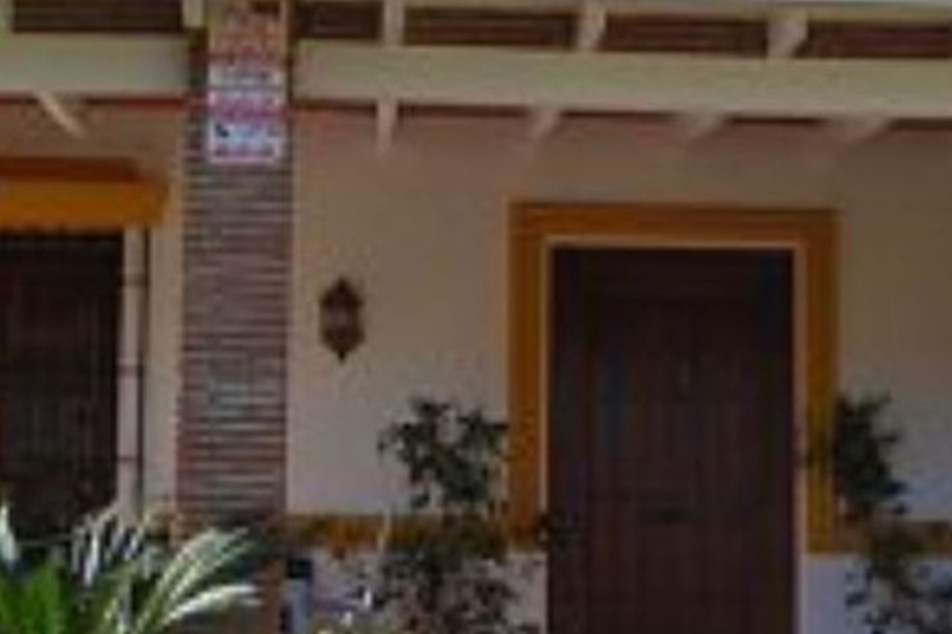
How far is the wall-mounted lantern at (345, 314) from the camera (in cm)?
1330.5
